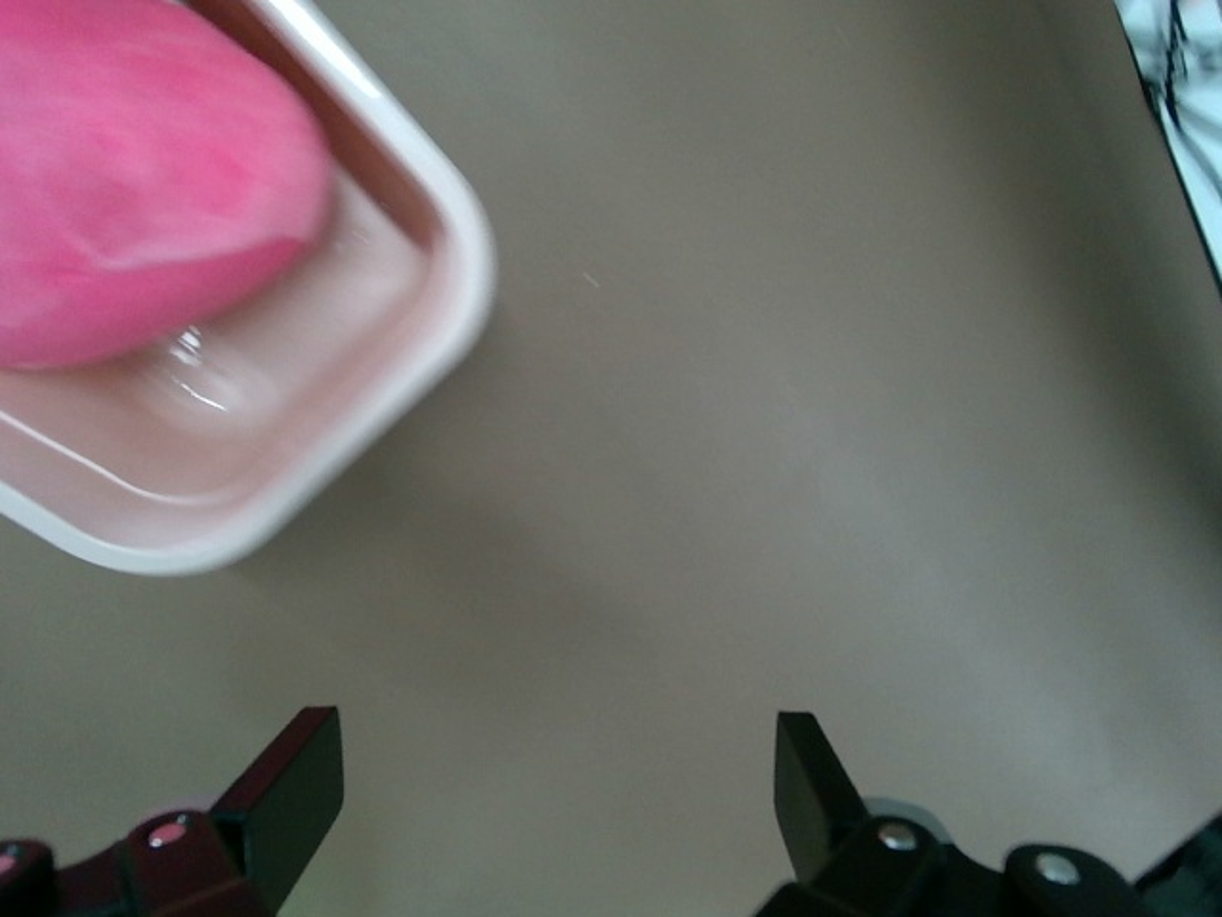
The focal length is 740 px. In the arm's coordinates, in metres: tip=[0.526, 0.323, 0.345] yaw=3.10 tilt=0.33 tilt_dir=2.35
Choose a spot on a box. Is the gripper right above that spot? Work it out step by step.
Box: pixel (409, 371)
Going straight down, the gripper lands at: (464, 385)
Gap right in the picture ≈ -0.031 m
Gap up in the picture ≈ 0.038 m
Picture right, in the arm's axes = (cos(yaw), sin(yaw)) = (cos(3.10), sin(3.10)) = (-0.999, 0.042)
Picture up, in the arm's axes = (-sin(yaw), cos(yaw)) = (-0.042, -0.999)
Move = gap right × picture right + gap up × picture up = -0.031 × (-0.999, 0.042) + 0.038 × (-0.042, -0.999) = (0.029, -0.039) m
Goal = tip + move = (0.526, 0.323) + (0.029, -0.039) = (0.555, 0.284) m
Distance to move = √(0.029² + (-0.039)²) = 0.049 m
Lined up (within 0.02 m)? 0.049 ≥ 0.02, so no
